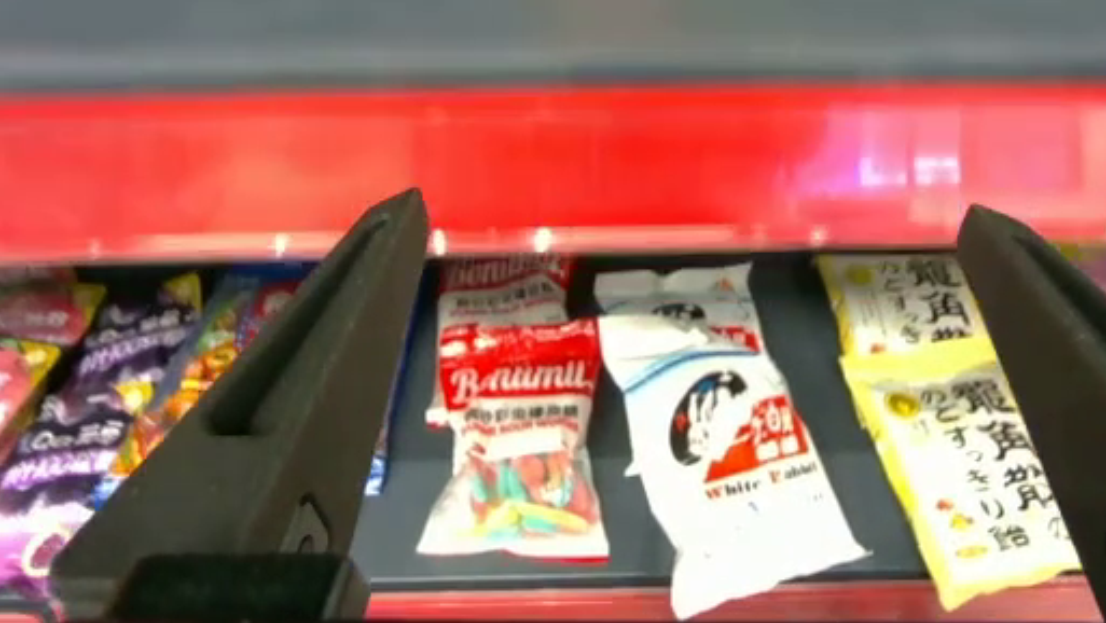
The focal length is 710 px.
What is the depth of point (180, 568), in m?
0.061
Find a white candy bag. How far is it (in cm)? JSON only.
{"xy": [736, 481], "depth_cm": 47.8}
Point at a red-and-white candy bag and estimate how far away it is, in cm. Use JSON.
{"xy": [514, 505], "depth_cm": 48.9}
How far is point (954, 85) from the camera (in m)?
0.167
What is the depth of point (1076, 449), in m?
0.094
